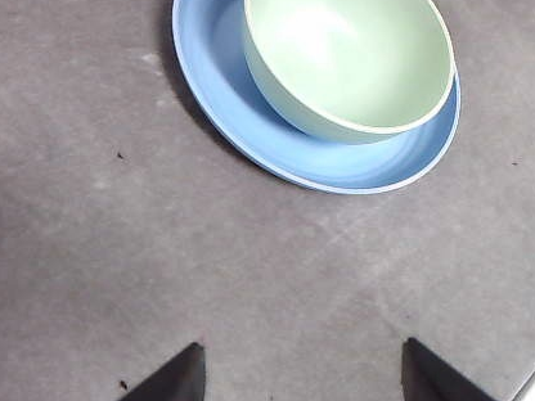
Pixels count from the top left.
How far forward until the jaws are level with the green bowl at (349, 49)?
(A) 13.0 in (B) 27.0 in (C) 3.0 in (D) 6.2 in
(A)
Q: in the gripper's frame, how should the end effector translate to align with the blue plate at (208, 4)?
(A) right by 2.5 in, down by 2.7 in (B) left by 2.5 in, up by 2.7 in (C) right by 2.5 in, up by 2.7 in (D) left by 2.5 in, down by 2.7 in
(B)
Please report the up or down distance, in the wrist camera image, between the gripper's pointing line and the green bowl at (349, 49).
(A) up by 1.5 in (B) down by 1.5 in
(A)
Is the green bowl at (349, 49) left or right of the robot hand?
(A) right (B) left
(A)
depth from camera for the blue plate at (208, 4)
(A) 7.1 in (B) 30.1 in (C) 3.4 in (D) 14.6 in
(D)
